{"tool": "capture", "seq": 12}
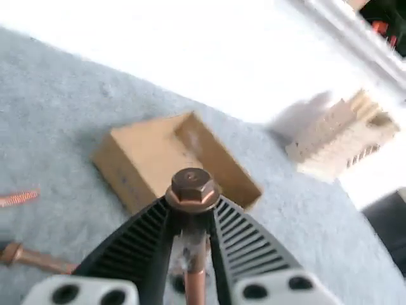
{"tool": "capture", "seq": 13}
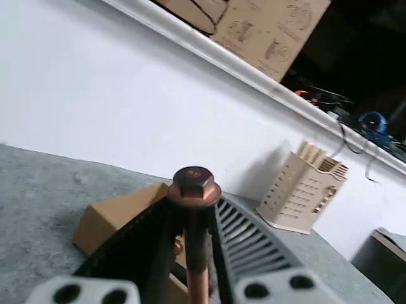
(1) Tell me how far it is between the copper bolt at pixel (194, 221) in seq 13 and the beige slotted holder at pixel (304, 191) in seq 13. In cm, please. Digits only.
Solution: 54.4
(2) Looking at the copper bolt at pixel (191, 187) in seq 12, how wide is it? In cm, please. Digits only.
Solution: 2.0
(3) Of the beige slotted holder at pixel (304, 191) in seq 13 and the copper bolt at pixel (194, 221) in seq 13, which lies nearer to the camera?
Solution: copper bolt
